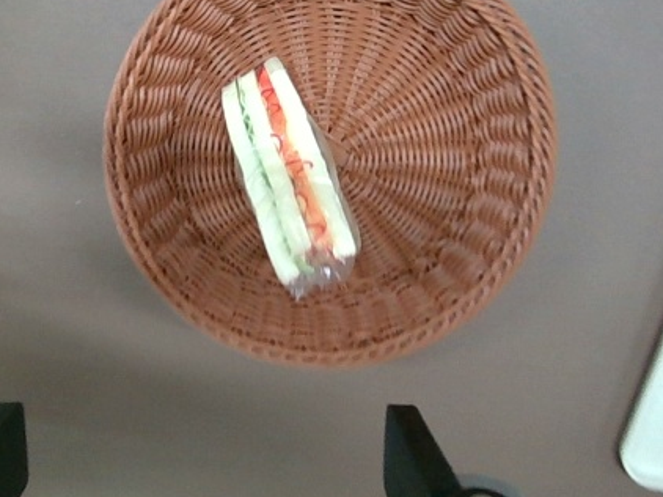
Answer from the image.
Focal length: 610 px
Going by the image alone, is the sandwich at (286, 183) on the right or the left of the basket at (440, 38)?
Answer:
left
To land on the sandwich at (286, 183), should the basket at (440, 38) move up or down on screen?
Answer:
down
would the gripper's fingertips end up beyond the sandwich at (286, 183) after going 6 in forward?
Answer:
no
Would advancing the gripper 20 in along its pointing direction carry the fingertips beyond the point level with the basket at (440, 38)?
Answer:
yes
